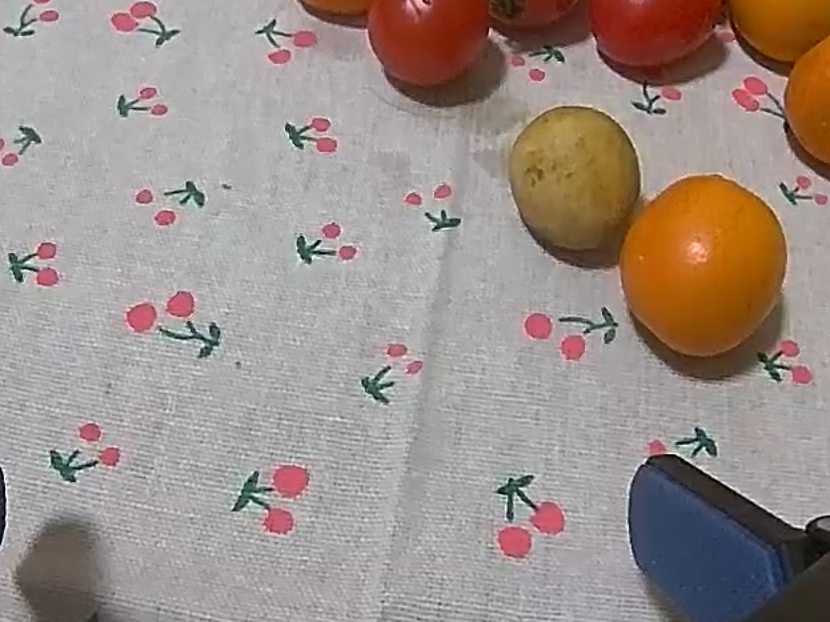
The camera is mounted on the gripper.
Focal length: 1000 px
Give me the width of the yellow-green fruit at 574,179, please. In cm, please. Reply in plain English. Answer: The physical width of the yellow-green fruit at 574,179 comes out to 2.7 centimetres.
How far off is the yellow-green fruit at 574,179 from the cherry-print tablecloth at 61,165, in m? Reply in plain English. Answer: The segment joining the cherry-print tablecloth at 61,165 and the yellow-green fruit at 574,179 has a length of 0.111 metres.
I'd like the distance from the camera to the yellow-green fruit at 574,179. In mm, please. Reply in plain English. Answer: The yellow-green fruit at 574,179 appears at a camera distance of 194 millimetres.
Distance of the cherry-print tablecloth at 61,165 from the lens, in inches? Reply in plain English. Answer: The cherry-print tablecloth at 61,165 sits 8.6 inches from the camera.
